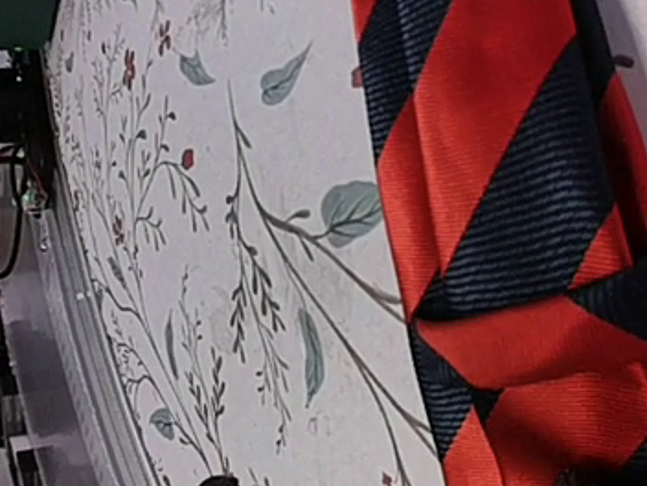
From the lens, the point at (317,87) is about 15.0 cm away.
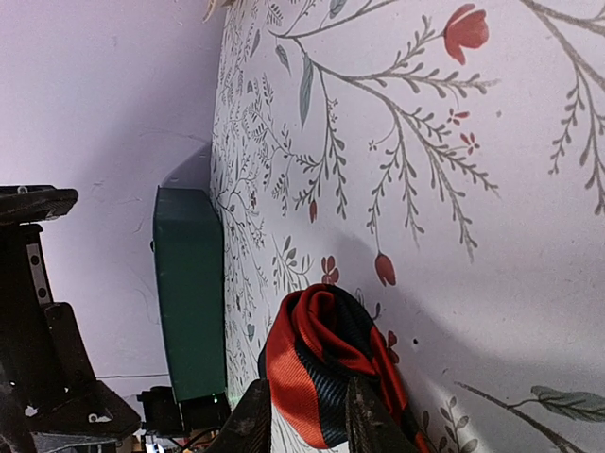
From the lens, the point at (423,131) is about 8.2 cm away.
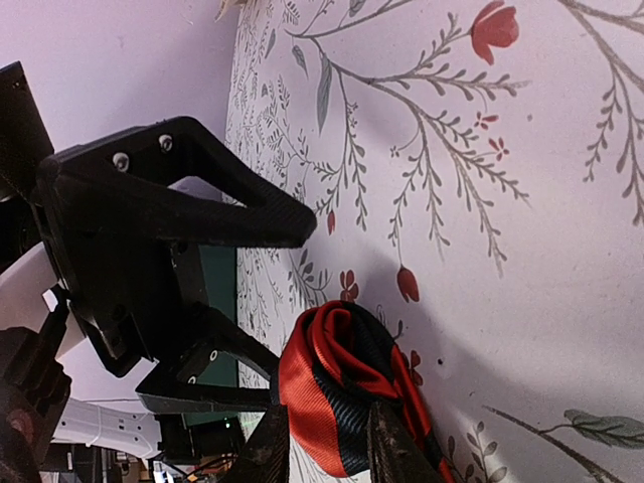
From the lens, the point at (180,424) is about 44.7 cm away.
